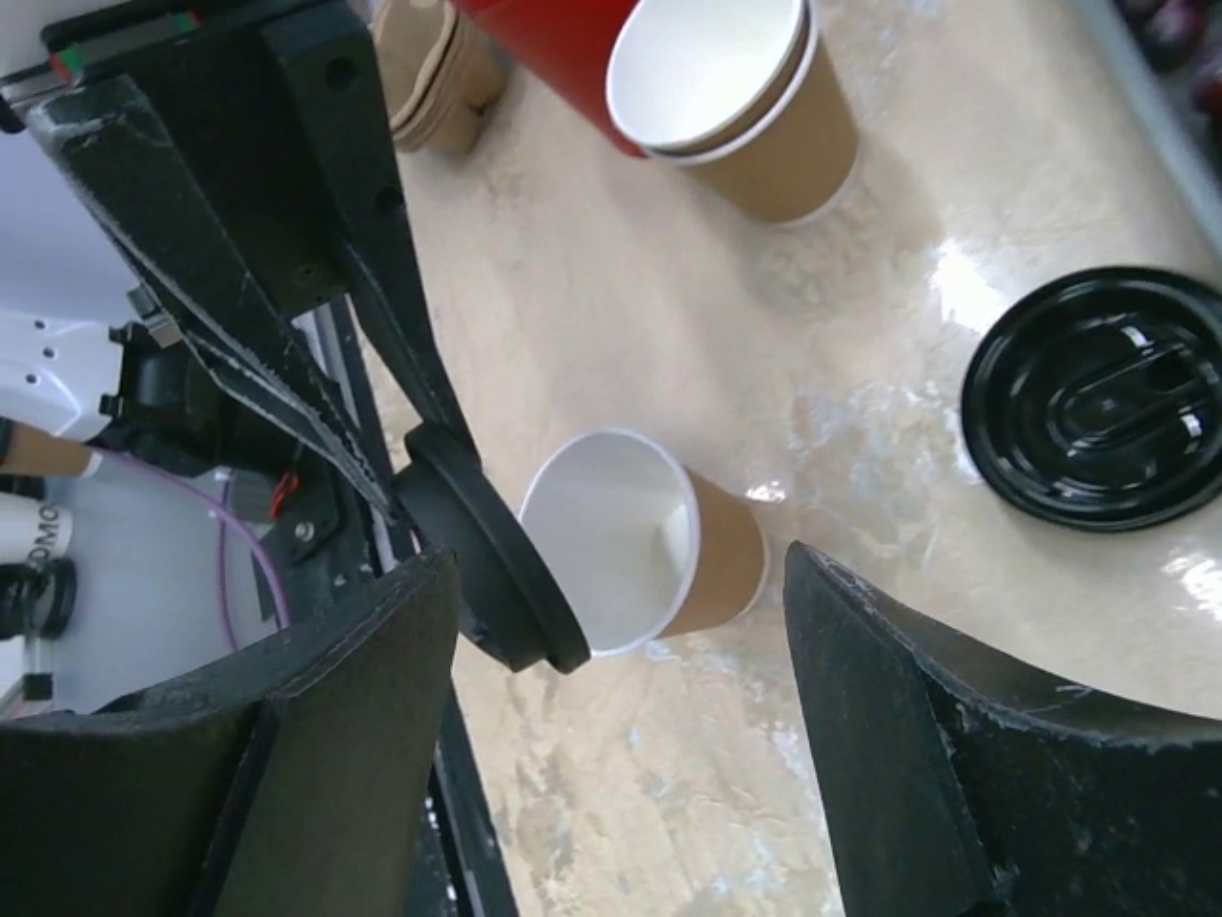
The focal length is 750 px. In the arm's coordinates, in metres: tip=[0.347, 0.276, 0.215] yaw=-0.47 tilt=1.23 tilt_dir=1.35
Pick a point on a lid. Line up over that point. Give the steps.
Lid: pixel (1093, 386)
Where the gripper would land: (904, 624)
Gap right in the image ≈ 0.080 m
Gap up in the image ≈ 0.076 m
Image right, in the arm's axes = (cos(yaw), sin(yaw)) = (cos(-0.47), sin(-0.47)) = (0.892, -0.453)
Image up, in the arm's axes = (-sin(yaw), cos(yaw)) = (0.453, 0.892)
Move = gap right * image right + gap up * image up = 0.080 * (0.892, -0.453) + 0.076 * (0.453, 0.892) = (0.106, 0.032) m
Target = tip + move = (0.347, 0.276) + (0.106, 0.032) = (0.453, 0.308) m
Length of the move = sqrt(0.106^2 + 0.032^2) = 0.111 m
Lined up to begin with (within 0.02 m)? 0.111 >= 0.02, so no
